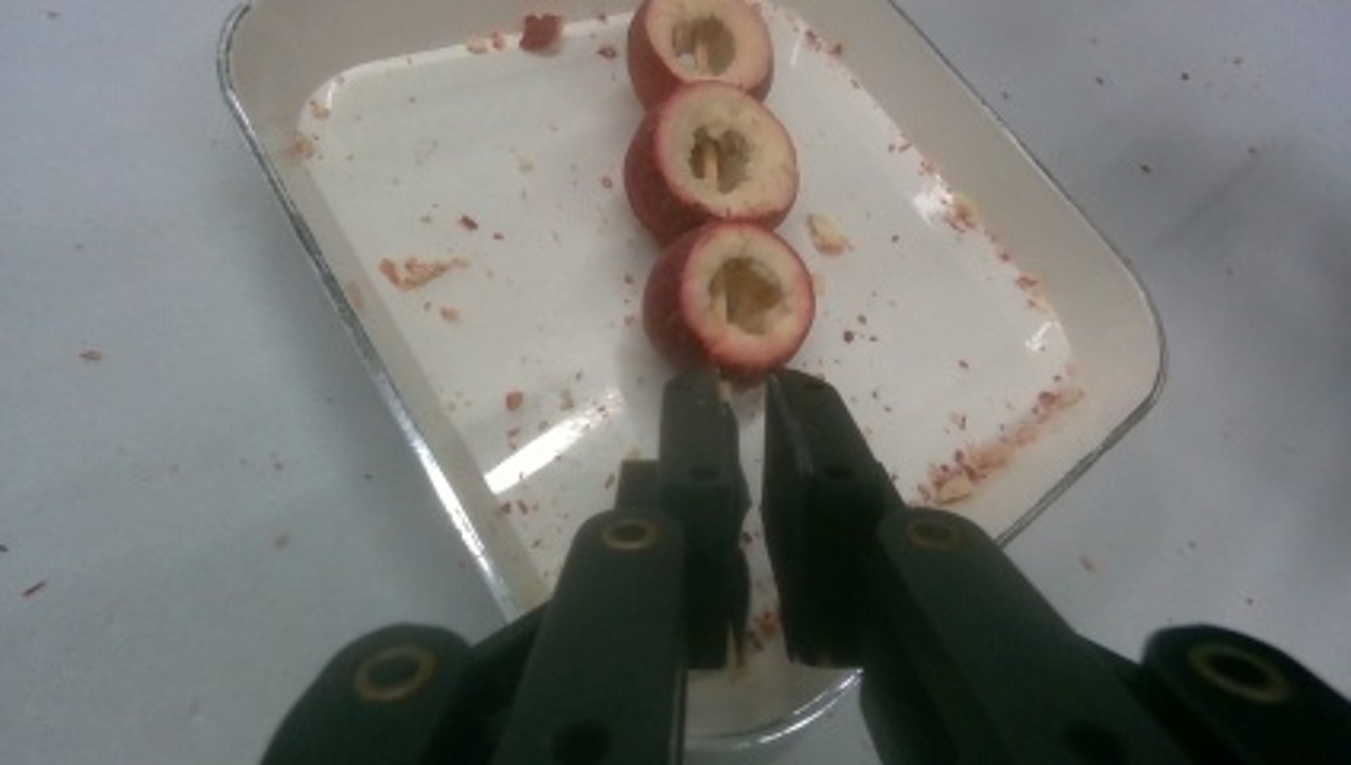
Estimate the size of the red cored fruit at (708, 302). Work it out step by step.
True size: about 2.8 cm
Opposite edges: (645, 302), (814, 302)
Size in the image = 814 - 645 = 169 px
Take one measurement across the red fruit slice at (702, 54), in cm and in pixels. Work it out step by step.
True size: about 3.0 cm
Opposite edges: (629, 54), (772, 54)
Size in the image = 772 - 629 = 143 px
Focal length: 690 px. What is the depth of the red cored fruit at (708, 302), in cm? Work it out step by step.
Depth = focal length * true size / size in the image = 690 * 2.8 / 169 = 11.4 cm
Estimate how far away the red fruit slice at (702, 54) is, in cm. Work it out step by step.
Depth = focal length * true size / size in the image = 690 * 3.0 / 143 = 14.5 cm
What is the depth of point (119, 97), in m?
0.121
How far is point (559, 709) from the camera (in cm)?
4.9
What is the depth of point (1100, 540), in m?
0.141
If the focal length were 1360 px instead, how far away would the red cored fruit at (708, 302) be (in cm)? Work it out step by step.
Depth = focal length * true size / size in the image = 1360 * 2.8 / 169 = 22.5 cm
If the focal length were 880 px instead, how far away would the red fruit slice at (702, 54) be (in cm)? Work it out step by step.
Depth = focal length * true size / size in the image = 880 * 3.0 / 143 = 18.5 cm
